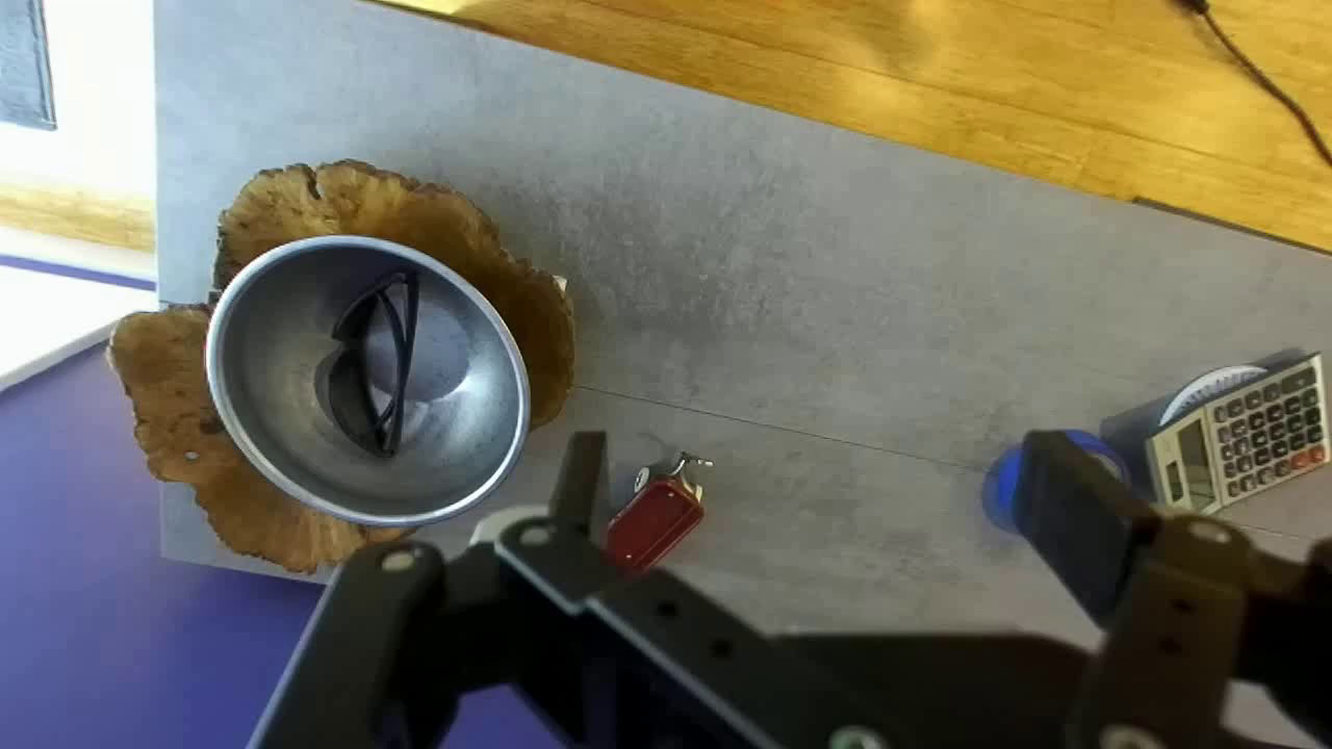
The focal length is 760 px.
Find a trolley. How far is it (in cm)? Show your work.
Pixel: (658, 519)
Opposite edges: (632, 493), (694, 529)
Apparent size = √((694 − 632)² + (529 − 493)²) = 72 px
Real size ≈ 5.5 cm
Depth = focal length × real size / apparent size = 760 × 5.5 / 72 = 58.1 cm
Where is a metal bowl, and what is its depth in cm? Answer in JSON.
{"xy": [276, 416], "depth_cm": 51.3}
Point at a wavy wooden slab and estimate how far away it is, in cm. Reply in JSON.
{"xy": [458, 213], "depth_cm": 47.0}
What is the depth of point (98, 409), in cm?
81.8
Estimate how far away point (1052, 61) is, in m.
0.96
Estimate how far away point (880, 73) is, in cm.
97.0
